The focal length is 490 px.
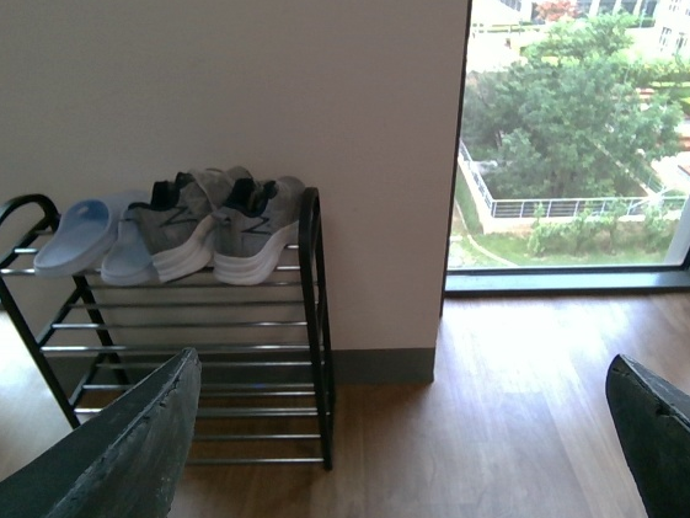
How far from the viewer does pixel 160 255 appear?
26.63 inches

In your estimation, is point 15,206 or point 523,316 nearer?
point 15,206

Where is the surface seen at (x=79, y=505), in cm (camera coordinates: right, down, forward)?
(-3.5, 3.2, 6.5)

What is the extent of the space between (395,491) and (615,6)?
1.124 meters

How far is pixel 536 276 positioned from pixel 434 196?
0.777m

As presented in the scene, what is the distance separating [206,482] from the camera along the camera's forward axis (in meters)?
0.952

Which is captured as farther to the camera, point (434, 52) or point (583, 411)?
point (583, 411)

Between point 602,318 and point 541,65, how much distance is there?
28.31 inches

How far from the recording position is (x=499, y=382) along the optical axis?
116.3cm

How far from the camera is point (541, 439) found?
102.4cm

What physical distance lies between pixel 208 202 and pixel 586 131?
98.7 centimetres

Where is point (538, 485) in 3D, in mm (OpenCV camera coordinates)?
(376, 441, 936)

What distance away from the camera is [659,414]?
81 mm

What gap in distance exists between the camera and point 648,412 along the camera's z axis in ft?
0.276

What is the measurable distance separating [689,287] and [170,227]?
4.842 feet

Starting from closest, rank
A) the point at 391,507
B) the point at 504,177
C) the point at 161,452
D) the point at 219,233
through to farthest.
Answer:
the point at 161,452
the point at 219,233
the point at 391,507
the point at 504,177

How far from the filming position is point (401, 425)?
3.477ft

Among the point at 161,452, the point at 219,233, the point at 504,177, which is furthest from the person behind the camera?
the point at 504,177

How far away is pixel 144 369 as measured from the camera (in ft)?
3.205

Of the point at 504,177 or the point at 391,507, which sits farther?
the point at 504,177

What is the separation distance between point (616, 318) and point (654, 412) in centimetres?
147.5

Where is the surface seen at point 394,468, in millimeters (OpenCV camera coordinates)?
(98, 417, 972)

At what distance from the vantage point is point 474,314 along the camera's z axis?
1382 mm
